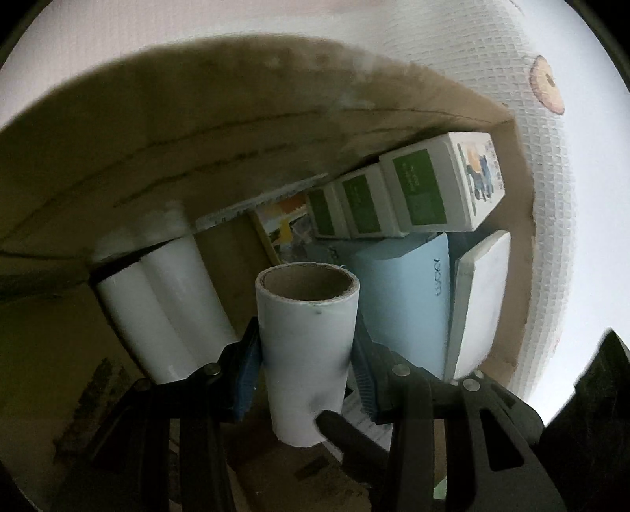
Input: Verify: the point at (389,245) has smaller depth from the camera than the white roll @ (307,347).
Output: Nope
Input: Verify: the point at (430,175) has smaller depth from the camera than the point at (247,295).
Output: Yep
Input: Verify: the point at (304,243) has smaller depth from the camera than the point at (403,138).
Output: Nope
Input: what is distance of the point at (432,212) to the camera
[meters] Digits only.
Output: 0.11
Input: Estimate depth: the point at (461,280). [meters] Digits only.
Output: 0.13
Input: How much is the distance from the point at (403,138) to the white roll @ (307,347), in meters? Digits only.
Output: 0.11
